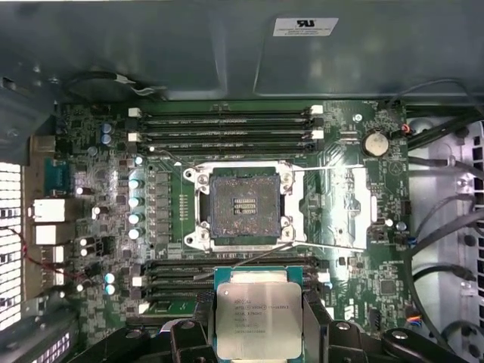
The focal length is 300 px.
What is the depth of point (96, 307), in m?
0.250
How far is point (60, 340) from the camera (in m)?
0.225
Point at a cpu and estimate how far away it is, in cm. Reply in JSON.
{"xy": [259, 321], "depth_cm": 14.8}
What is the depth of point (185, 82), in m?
0.223
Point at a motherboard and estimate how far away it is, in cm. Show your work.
Pixel: (386, 265)
Edges: (75, 224), (409, 213)
Size in pixels = √((409 − 75)² + (224 − 213)²) = 334 px
Real size ≈ 28.3 cm
Depth = focal length × real size ÷ size in pixels = 300 × 28.3 ÷ 334 = 25.4 cm
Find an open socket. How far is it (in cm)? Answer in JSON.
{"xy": [242, 206], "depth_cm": 25.2}
